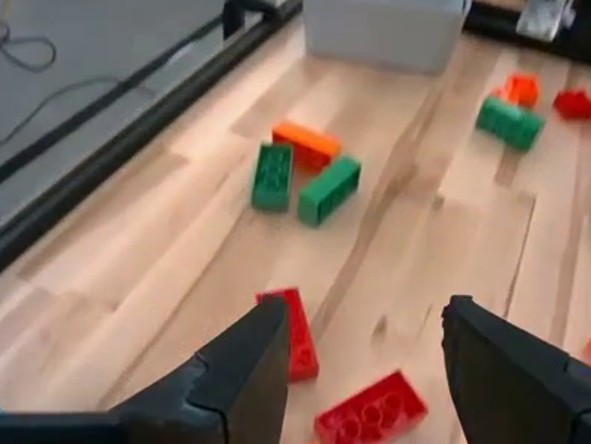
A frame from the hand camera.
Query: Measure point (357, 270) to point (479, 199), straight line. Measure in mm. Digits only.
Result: 146
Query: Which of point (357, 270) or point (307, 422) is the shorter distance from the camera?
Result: point (307, 422)
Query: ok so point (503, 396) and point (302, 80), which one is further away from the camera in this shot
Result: point (302, 80)
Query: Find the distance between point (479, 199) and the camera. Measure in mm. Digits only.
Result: 437
